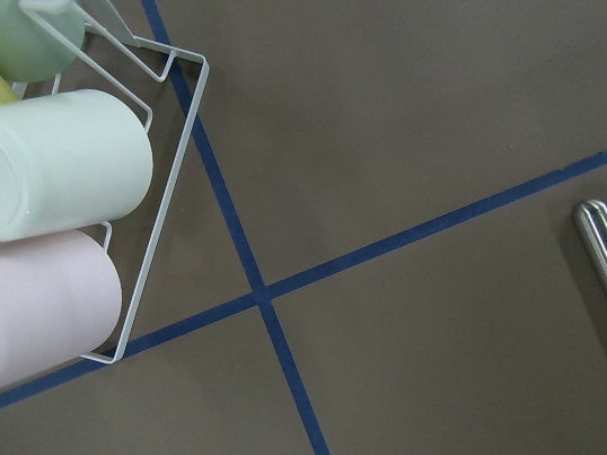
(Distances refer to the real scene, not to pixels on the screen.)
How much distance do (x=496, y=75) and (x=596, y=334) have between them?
20.0 cm

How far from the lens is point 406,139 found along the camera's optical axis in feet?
1.269

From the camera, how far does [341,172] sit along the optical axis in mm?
385

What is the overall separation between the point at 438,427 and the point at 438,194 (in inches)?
6.51

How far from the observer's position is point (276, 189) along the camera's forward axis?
385 mm

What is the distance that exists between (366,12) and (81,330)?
0.296 meters

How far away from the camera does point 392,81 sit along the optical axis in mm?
391

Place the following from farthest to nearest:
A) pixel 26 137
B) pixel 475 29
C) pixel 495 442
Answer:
pixel 475 29 → pixel 495 442 → pixel 26 137

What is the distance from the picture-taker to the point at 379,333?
37.5cm

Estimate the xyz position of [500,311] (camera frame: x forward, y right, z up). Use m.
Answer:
(0.375, 0.140, -0.060)

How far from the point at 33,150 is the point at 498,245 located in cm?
30.2

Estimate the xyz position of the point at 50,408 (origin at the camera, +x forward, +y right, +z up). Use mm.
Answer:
(373, -182, -130)

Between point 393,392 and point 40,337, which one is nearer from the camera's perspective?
point 40,337

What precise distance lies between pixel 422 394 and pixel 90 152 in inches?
10.59

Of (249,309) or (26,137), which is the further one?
(249,309)

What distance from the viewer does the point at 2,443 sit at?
0.371m

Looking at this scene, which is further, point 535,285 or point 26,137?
point 535,285

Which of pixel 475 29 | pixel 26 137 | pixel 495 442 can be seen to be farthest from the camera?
pixel 475 29

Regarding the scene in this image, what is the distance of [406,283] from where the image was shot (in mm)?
377

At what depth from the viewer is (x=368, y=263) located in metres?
0.379

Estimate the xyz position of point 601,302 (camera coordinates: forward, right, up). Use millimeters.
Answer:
(375, 212, -53)

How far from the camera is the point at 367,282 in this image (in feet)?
1.240

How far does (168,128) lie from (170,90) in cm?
2.8
